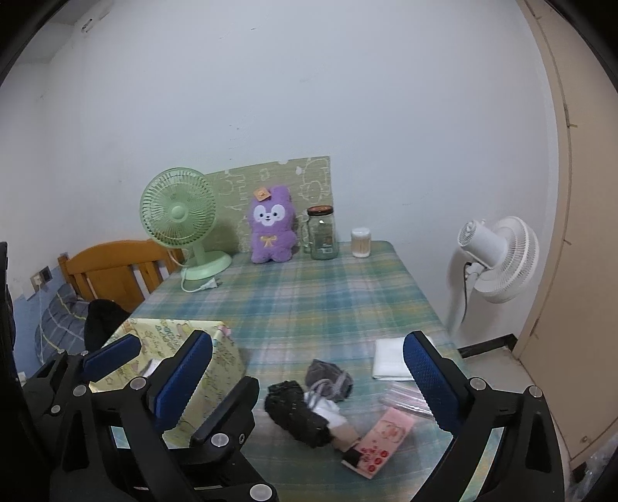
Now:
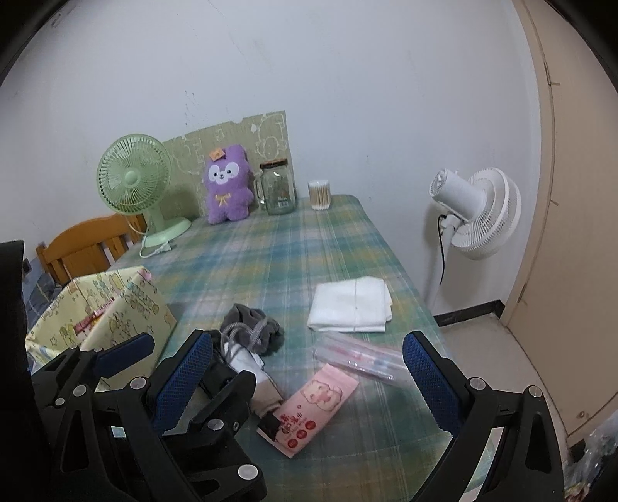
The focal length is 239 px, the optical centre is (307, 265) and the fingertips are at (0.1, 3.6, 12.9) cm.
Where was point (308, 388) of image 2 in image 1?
[379, 427]
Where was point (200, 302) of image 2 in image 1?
[265, 350]
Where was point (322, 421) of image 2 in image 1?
[392, 450]
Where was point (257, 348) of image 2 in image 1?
[336, 397]
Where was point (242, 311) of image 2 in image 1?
[326, 368]
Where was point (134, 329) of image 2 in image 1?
[219, 381]
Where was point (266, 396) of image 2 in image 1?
[347, 435]
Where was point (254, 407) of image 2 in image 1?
[339, 445]
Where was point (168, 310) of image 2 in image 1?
[239, 359]
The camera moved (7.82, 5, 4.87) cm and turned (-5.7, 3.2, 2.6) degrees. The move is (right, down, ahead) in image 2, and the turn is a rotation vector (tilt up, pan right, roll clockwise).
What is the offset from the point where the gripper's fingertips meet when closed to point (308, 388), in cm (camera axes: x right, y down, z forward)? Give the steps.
In image 1: (379, 427)
Lens distortion: too large to triangulate
Depth ≈ 19.3 cm
Right of the camera ≈ 0.1 cm
Down from the camera ≈ 10.9 cm
From the fingertips = (right, down, depth) - fingertips = (0.1, 10.9, 19.3) - (0.1, 3.6, 12.9) = (0.0, 7.3, 6.4) cm
Would closing now pinch that exact spot? no
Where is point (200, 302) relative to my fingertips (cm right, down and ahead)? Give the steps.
In image 1: (265, 350)
Lens distortion: too large to triangulate
Depth ≈ 33.8 cm
Right of the camera ≈ -16.4 cm
Down from the camera ≈ 5.6 cm
From the fingertips = (right, down, depth) - fingertips = (-16.4, 5.6, 33.8) - (0.1, 3.6, 12.9) = (-16.5, 2.0, 20.9) cm
Would closing now pinch that exact spot? no
